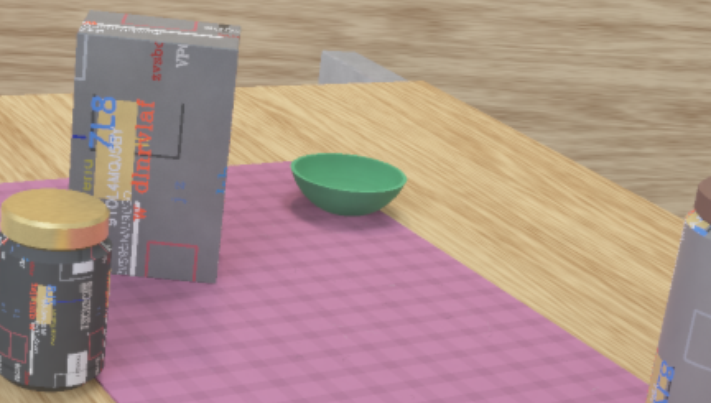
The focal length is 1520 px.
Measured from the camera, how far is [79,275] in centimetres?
76.6

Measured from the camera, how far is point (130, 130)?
2.997ft

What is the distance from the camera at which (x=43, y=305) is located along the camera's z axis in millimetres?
765

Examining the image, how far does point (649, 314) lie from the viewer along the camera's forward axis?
0.995 metres

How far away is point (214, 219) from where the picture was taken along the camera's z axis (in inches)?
36.81

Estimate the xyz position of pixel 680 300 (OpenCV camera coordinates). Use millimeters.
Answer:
(167, 51, 786)

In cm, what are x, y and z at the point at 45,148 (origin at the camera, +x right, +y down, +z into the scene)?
(-23.7, -4.0, 116.2)

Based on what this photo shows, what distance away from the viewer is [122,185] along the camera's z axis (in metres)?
0.925

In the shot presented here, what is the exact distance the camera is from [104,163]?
3.017 feet

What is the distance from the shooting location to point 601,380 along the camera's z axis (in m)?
0.886

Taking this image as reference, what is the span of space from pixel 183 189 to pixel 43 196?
0.150 metres
